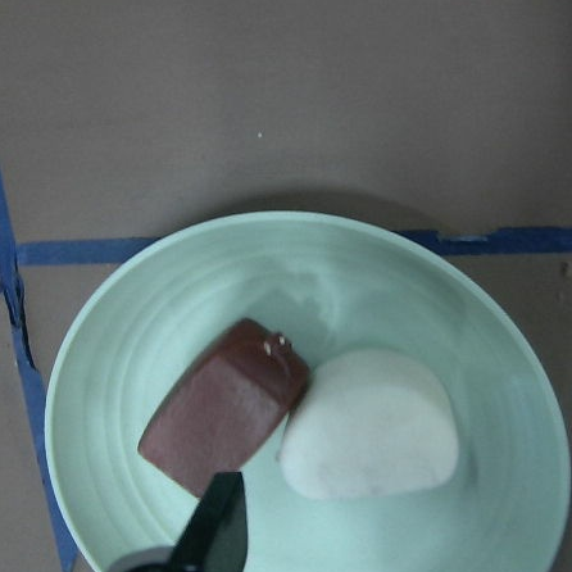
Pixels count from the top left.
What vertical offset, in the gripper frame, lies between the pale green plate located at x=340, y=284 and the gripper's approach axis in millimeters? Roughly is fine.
up by 46 millimetres

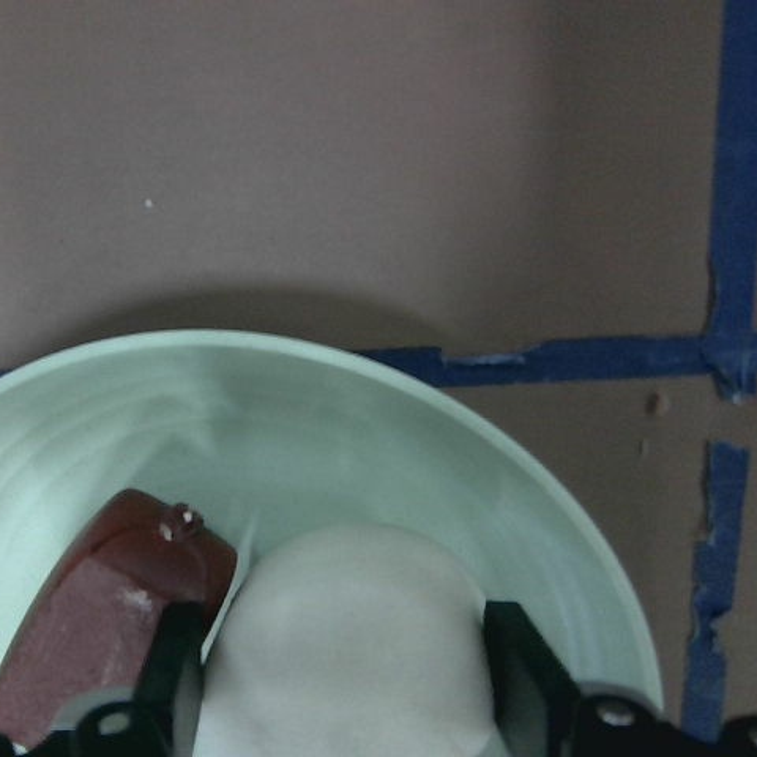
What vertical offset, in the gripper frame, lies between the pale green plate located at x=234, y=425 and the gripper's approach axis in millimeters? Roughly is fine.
up by 45 millimetres

